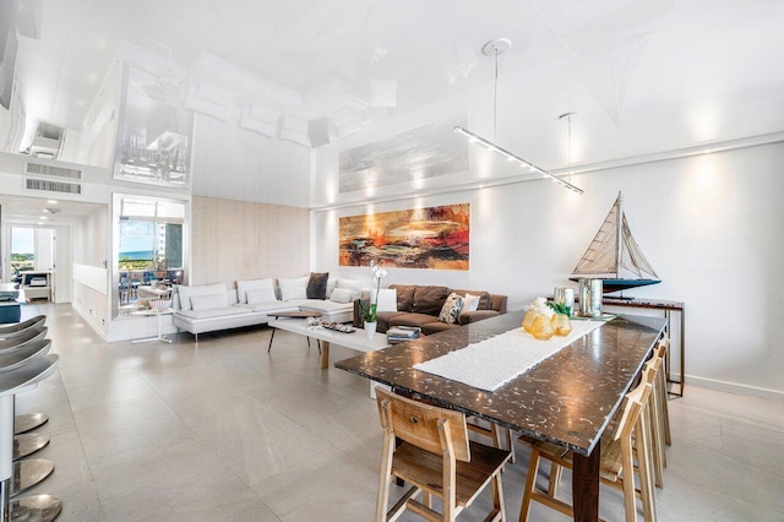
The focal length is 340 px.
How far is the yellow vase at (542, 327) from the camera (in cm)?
207.6
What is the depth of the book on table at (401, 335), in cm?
322.5
